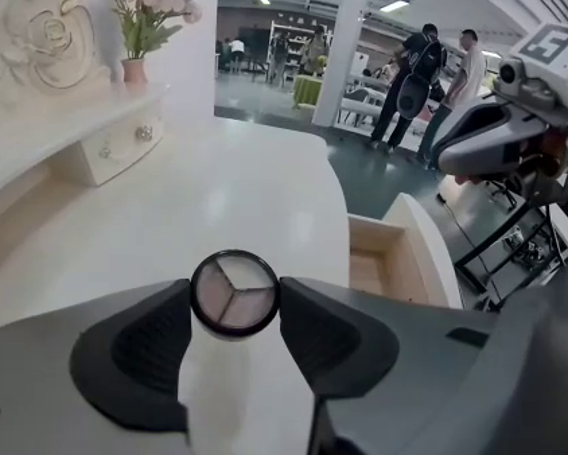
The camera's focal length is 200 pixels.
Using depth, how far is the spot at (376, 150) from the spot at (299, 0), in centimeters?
328.0 cm

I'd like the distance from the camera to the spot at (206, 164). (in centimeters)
26.4 cm

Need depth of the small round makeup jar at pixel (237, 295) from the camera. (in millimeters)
102 mm

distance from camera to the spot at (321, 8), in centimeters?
254.4 cm

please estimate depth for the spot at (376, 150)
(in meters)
2.392 m

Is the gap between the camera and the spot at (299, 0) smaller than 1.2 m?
no

